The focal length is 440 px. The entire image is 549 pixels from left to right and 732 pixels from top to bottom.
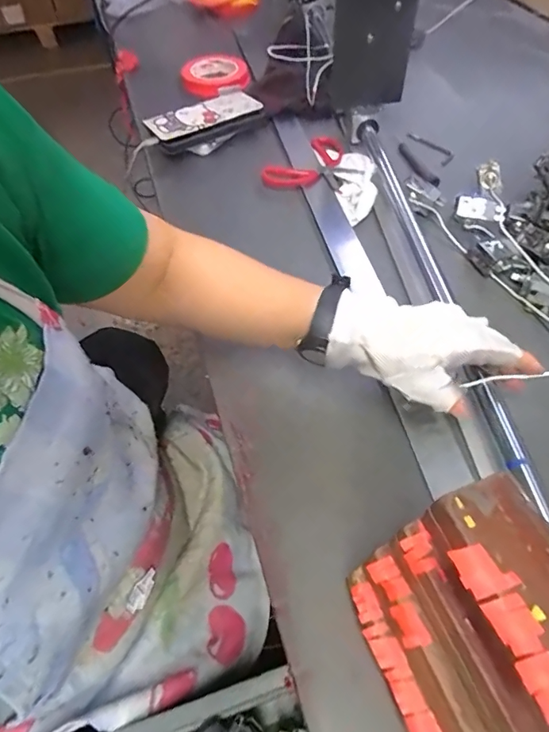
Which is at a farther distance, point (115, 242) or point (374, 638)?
point (115, 242)

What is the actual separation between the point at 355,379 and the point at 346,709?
0.797ft

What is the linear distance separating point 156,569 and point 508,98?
82.3cm

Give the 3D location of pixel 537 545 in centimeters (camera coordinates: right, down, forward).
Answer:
(11.7, 8.0, 19.8)

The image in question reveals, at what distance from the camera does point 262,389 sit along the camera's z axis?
0.416m

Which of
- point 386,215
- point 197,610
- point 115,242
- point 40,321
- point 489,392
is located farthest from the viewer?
point 386,215

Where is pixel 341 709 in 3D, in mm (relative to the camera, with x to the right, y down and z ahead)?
(42, 215, 279)

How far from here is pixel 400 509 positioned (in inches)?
13.94

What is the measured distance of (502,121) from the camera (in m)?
0.698

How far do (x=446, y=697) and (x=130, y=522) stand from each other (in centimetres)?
23.1

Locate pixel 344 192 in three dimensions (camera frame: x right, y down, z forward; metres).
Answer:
(0.091, -0.224, 0.576)

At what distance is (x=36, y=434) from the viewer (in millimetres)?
231

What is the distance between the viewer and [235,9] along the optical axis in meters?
0.979

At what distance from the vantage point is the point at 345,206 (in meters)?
0.562

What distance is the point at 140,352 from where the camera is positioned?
0.543 meters

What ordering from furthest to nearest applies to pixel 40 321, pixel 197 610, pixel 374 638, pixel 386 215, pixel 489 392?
pixel 386 215 → pixel 197 610 → pixel 489 392 → pixel 374 638 → pixel 40 321

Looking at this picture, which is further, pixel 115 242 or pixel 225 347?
pixel 225 347

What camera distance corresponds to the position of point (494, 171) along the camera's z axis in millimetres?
528

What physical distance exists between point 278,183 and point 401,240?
0.603 feet

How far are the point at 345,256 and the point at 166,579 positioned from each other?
38.9 centimetres

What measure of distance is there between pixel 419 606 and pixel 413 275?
34.1 centimetres

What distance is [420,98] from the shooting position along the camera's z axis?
32.36 inches
